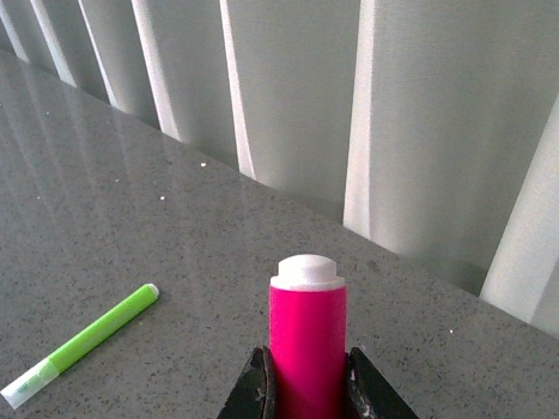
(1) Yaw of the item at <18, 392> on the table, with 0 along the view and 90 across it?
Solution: Around 42°.
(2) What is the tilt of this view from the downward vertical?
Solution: Around 55°.
